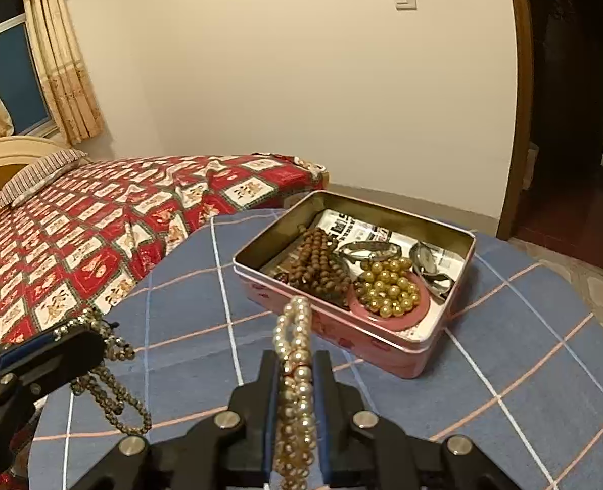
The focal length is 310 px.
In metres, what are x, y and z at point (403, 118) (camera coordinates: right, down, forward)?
(0.451, -0.573, 1.254)

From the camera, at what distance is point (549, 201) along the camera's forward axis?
1.50 m

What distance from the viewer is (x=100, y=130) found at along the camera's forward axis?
1791mm

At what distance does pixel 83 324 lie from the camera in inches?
4.41

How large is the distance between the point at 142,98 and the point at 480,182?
236.9 centimetres

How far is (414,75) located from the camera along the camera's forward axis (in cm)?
110.3

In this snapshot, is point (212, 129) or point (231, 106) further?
point (212, 129)

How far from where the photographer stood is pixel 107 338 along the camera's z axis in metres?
0.12

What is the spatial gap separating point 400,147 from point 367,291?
124.4 cm

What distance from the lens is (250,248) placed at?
0.32 meters

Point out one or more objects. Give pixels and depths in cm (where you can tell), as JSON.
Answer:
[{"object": "pink open tin", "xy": [407, 357], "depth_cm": 20.1}, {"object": "pearl necklace", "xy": [294, 392]}, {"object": "round table", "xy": [527, 367], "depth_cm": 19.4}, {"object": "red patterned cover", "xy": [97, 230], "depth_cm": 53.2}]

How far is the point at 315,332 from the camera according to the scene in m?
0.27

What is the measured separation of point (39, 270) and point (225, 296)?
0.46 meters

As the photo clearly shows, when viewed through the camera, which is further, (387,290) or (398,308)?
(387,290)

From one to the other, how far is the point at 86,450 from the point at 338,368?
24.3cm

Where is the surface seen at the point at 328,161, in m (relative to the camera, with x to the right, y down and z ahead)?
(0.145, -0.443, 1.600)

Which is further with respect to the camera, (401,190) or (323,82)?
(401,190)

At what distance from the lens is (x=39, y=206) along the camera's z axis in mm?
996
